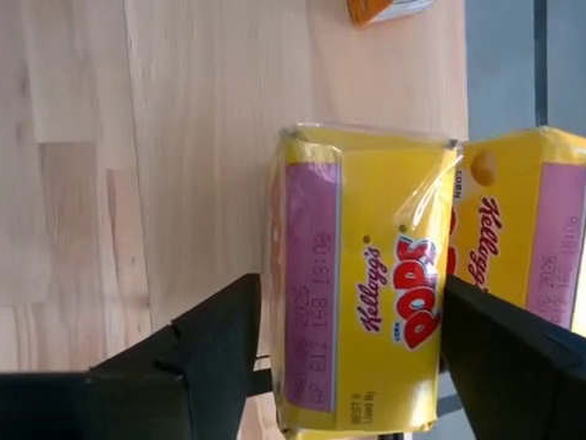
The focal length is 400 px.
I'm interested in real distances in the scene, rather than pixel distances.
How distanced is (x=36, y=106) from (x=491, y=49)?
165.7cm

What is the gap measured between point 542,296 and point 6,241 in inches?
13.40

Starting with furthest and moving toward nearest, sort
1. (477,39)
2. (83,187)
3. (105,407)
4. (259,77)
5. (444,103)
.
(477,39)
(83,187)
(444,103)
(259,77)
(105,407)

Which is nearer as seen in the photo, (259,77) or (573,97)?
(259,77)

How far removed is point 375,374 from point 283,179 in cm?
5.0

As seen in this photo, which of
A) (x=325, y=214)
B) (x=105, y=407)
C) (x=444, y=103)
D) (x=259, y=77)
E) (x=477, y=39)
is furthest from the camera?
(x=477, y=39)

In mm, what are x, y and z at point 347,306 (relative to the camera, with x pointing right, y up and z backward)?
(12, -19, -89)

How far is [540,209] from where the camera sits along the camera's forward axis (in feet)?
0.364

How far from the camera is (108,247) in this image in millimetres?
322

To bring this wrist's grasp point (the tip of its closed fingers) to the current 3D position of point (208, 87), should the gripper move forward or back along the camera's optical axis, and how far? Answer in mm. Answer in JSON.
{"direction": "forward", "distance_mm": 87}

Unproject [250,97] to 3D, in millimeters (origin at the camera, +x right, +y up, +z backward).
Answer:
(-21, 62, -203)

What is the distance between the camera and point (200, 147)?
0.644 feet

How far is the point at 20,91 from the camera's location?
297mm

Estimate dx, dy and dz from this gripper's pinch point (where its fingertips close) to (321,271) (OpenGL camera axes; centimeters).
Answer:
(-0.9, 0.7, 2.0)

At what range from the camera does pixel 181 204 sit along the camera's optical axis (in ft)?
0.640

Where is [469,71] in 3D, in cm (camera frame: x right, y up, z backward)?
(67.8, 56.9, -147.8)

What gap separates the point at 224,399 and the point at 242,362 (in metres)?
0.011

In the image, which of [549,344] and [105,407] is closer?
[105,407]

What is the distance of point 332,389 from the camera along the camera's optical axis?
91mm

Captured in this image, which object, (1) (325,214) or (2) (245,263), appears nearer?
(1) (325,214)

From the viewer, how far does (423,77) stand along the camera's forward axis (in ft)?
0.768

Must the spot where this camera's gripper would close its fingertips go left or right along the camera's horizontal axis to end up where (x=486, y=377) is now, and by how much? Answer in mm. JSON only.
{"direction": "right", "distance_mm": 22}

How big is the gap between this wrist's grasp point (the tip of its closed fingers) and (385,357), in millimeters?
23

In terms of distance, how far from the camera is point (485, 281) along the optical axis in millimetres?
126

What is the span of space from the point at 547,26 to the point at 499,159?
1.952 metres

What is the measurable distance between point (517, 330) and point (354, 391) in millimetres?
40

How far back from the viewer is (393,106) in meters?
0.229
